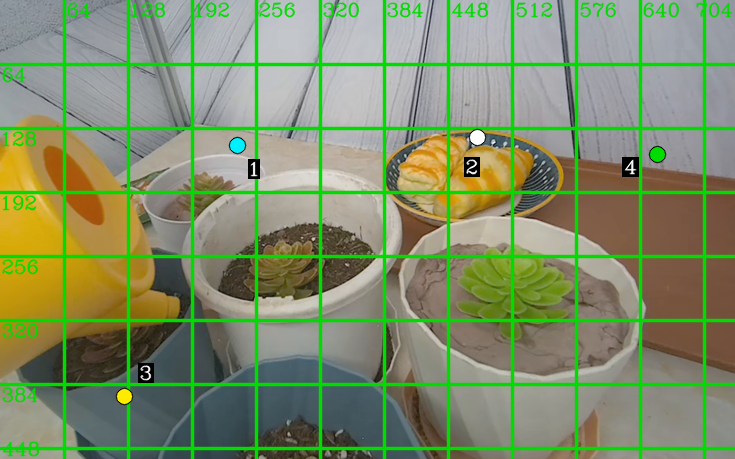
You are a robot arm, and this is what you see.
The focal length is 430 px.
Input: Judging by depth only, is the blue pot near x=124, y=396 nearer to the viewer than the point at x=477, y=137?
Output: yes
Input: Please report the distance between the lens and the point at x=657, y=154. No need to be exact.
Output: 551 millimetres
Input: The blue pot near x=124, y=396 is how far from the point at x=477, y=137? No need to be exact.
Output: 493 millimetres
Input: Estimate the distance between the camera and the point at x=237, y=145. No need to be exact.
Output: 743 millimetres
